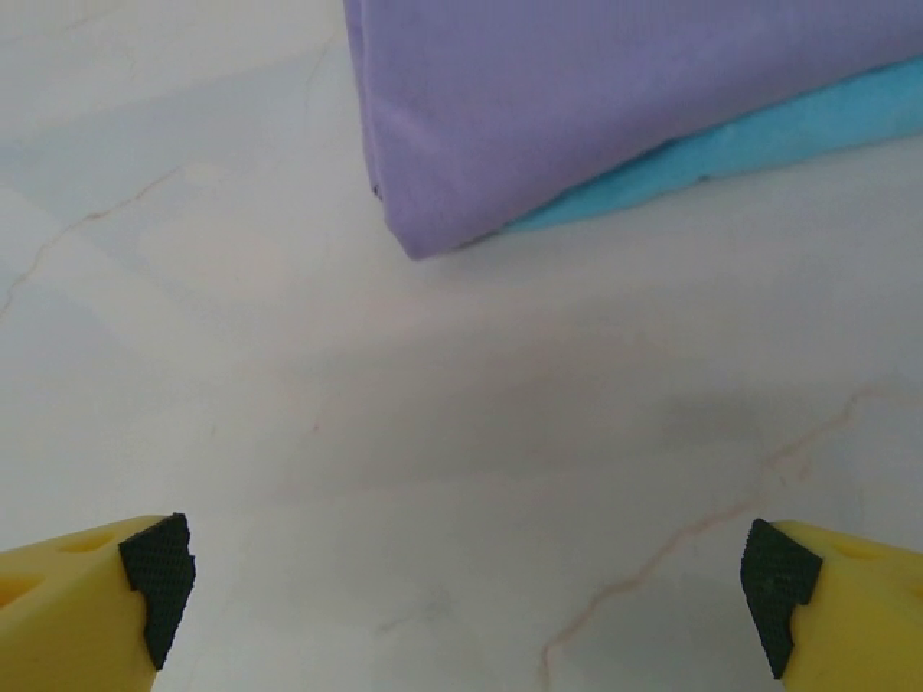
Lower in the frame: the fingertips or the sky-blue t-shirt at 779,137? The fingertips.
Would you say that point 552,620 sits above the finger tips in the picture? No.
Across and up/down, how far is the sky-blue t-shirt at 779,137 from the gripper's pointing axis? 9.3 cm to the right / 5.3 cm up.
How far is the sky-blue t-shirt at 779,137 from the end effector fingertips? Roughly 15.3 cm.
